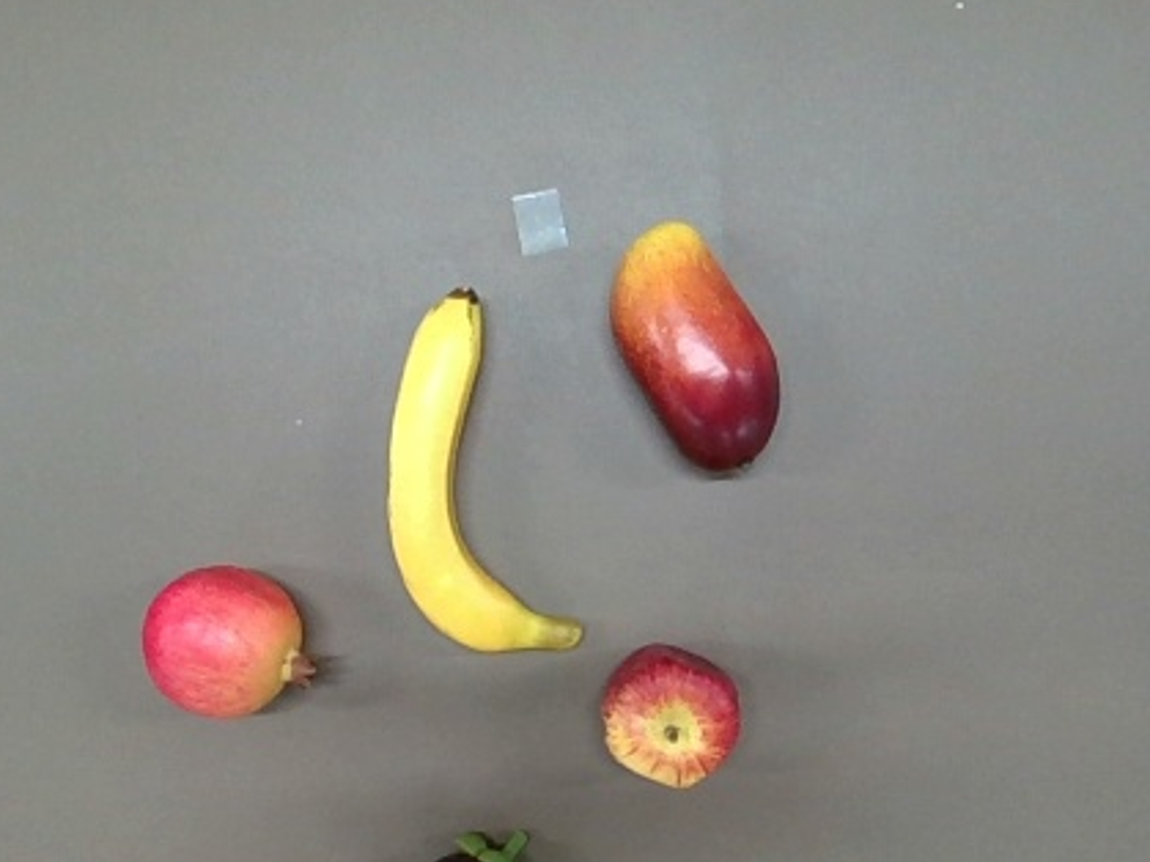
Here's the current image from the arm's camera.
The apple at (673, 709) is roughly 6.8 cm across.
The real-world distance between the elongated red-yellow fruit at (695, 352) and the apple at (673, 709) is approximately 16.9 cm.
In the real world, the longest dimension of the elongated red-yellow fruit at (695, 352) is about 11.4 cm.
The z-distance from the camera to the elongated red-yellow fruit at (695, 352) is 49.0 cm.
The banana at (454, 591) has a depth from the camera of 53.7 cm.
The real width of the elongated red-yellow fruit at (695, 352) is roughly 6.2 cm.
